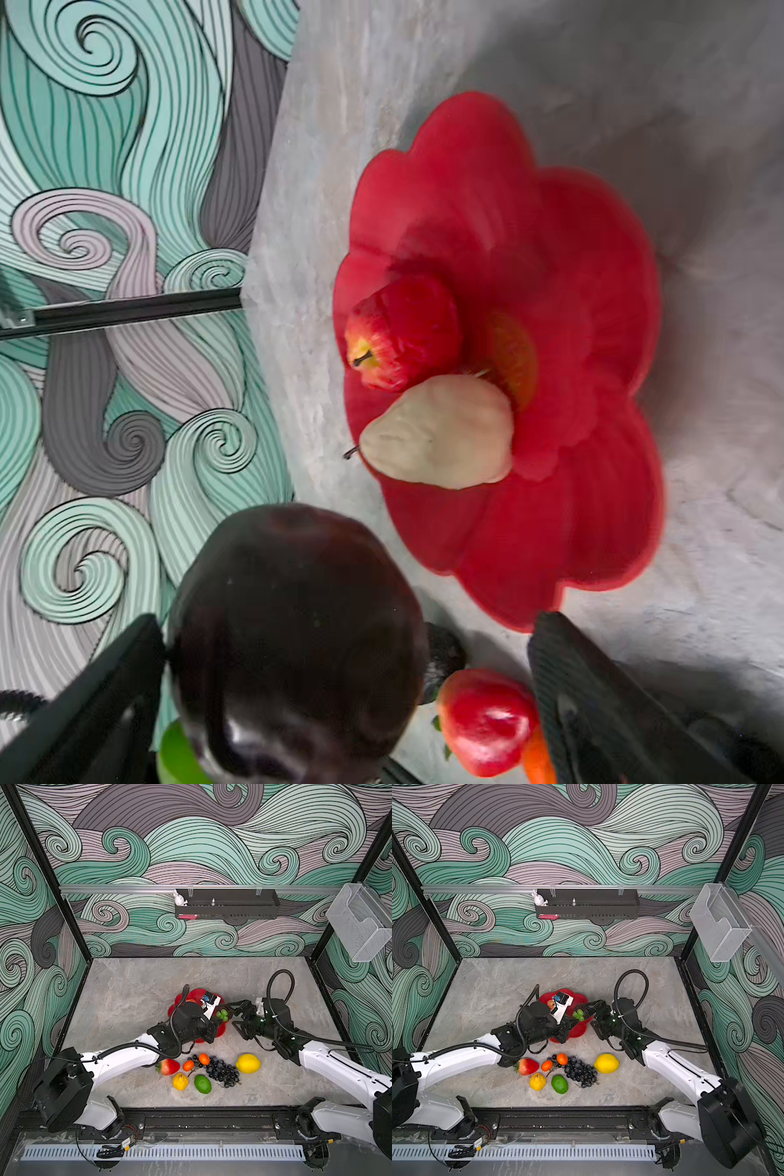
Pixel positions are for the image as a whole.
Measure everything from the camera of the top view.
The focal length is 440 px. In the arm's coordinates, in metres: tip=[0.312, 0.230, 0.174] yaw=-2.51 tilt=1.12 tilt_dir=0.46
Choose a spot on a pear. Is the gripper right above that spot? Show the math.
Pear: at (443, 435)
Going straight down, the gripper lands at: (342, 637)
Offset right in the image ~ -0.107 m, after correcting for the viewing angle (in raw pixels, the point is right of the landing spot)
Offset up in the image ~ -0.019 m, after correcting for the viewing angle (in raw pixels, the point is above the landing spot)
Image right, in the arm's axes = (cos(yaw), sin(yaw)) = (cos(-2.51), sin(-2.51)) = (-0.807, -0.590)
Image up, in the arm's axes = (-sin(yaw), cos(yaw)) = (0.590, -0.807)
Move = offset right * image right + offset up * image up = -0.107 * (-0.807, -0.590) + (-0.019) * (0.590, -0.807) = (0.075, 0.078) m
New position = tip + move = (0.312, 0.230) + (0.075, 0.078) = (0.387, 0.308) m
Distance to move = sqrt(0.075**2 + 0.078**2) = 0.108 m
Lined up (within 0.02 m)? 0.108 >= 0.02, so no
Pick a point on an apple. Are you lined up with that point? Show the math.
Apple: at (405, 329)
Going straight down, the gripper lands at: (342, 637)
Offset right in the image ~ -0.145 m, after correcting for the viewing angle (in raw pixels, the point is right of the landing spot)
Offset up in the image ~ 0.028 m
Image right, in the arm's axes = (cos(yaw), sin(yaw)) = (cos(-2.51), sin(-2.51)) = (-0.807, -0.590)
Image up, in the arm's axes = (-sin(yaw), cos(yaw)) = (0.590, -0.807)
Move = offset right * image right + offset up * image up = -0.145 * (-0.807, -0.590) + 0.028 * (0.590, -0.807) = (0.134, 0.063) m
New position = tip + move = (0.312, 0.230) + (0.134, 0.063) = (0.446, 0.293) m
Distance to move = sqrt(0.134**2 + 0.063**2) = 0.148 m
Lined up (within 0.02 m)? 0.148 >= 0.02, so no
